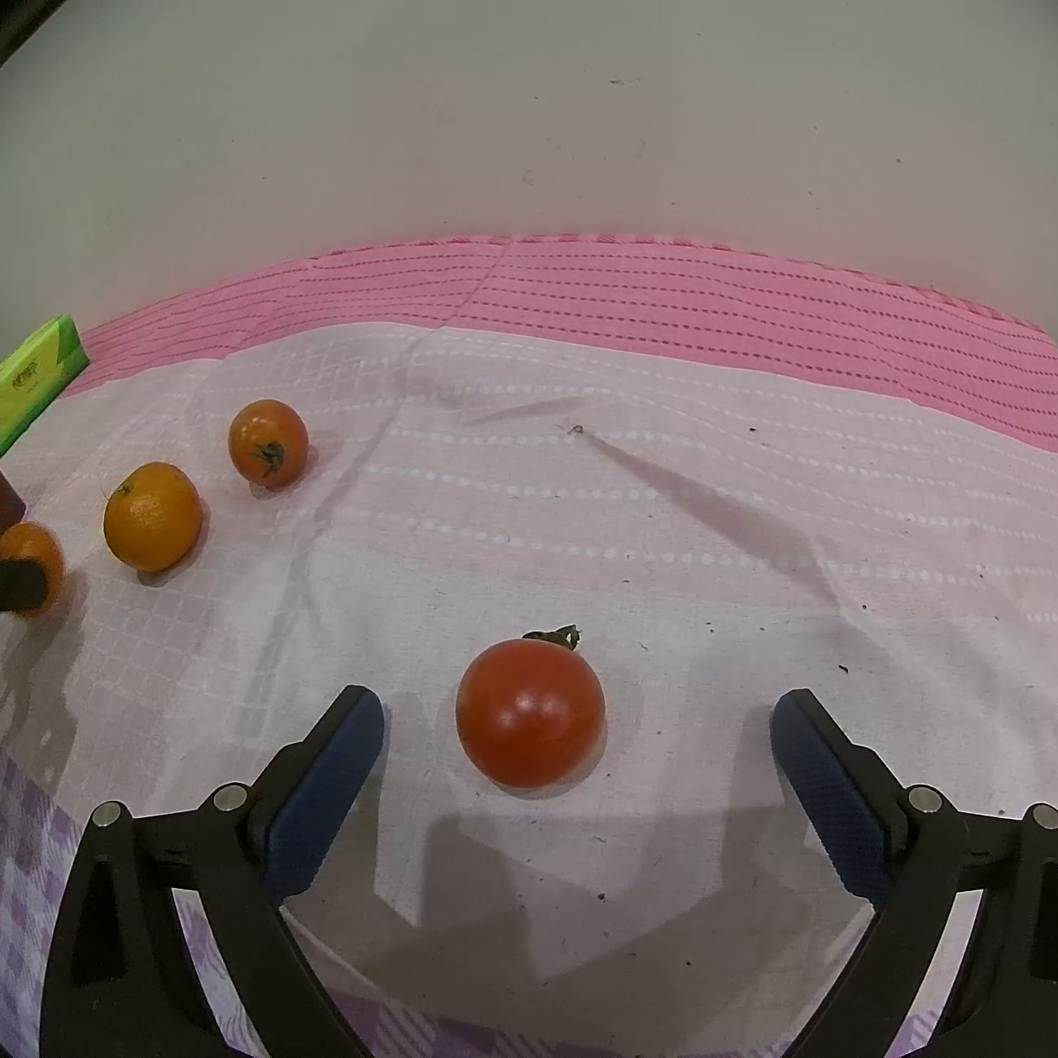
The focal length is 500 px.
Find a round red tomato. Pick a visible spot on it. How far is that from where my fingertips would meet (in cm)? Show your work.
Where the fingertips would meet: pixel (581, 689), depth ≈ 12.9 cm
Round red tomato: pixel (530, 713), depth ≈ 8.8 cm
Ahead = object depth − fingertip depth = 8.8 − 12.9 = -4.1 cm
Right of the fingertips ≈ -1.0 cm
Down from the fingertips ≈ -0.7 cm
Distance = √(ahead² + right² + down²) = √((-4.1)² + (-1.0)² + (-0.7)²) = 4.3 cm
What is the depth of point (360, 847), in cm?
8.9
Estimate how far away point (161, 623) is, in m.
0.122
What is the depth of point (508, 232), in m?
0.296
